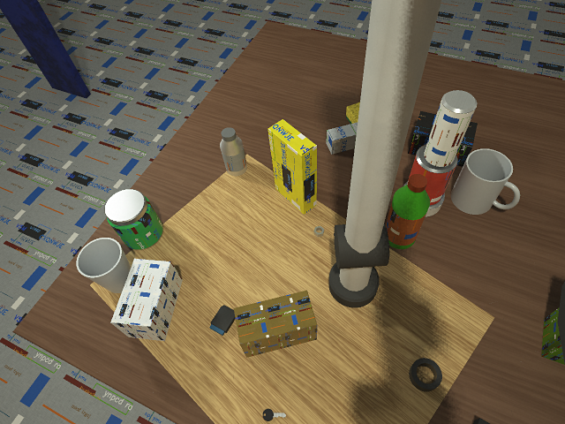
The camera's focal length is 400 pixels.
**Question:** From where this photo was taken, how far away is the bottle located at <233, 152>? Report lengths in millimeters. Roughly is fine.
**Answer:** Measured from the camera, the bottle located at <233, 152> is 874 millimetres away.

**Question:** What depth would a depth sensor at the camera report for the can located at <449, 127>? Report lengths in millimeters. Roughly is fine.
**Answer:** The depth of the can located at <449, 127> is 649 millimetres.

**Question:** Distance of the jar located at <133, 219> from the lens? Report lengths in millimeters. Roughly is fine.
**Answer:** The distance between the lens and the jar located at <133, 219> is 762 millimetres.

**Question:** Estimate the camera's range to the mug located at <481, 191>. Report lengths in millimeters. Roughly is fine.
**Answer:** Relative to the camera, the mug located at <481, 191> sits at a depth of 776 millimetres.

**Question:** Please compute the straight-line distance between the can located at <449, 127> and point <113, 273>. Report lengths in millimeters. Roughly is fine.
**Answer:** Point <113, 273> lies at a distance from the can located at <449, 127> of about 624 millimetres.

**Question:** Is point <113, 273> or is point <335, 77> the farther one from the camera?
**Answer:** Seen from the camera, of point <113, 273> and point <335, 77> the further one is point <335, 77>.

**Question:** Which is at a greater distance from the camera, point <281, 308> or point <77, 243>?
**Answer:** In this photo, of point <281, 308> and point <77, 243>, the more distant one is point <77, 243>.

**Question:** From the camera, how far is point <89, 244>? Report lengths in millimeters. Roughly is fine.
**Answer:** Measured from the camera, point <89, 244> is 742 millimetres away.

